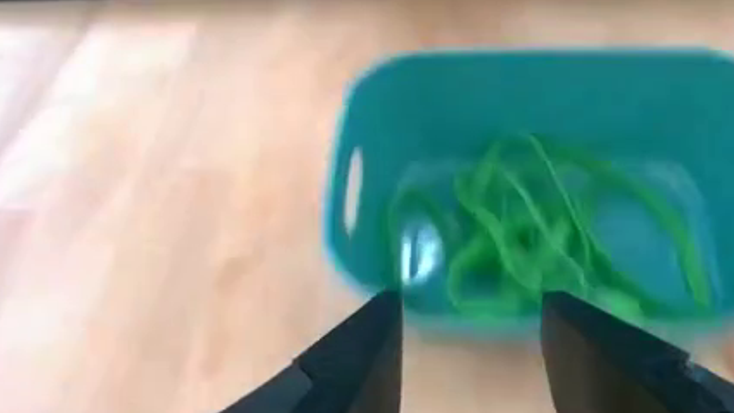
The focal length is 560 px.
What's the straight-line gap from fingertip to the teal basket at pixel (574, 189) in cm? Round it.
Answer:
15
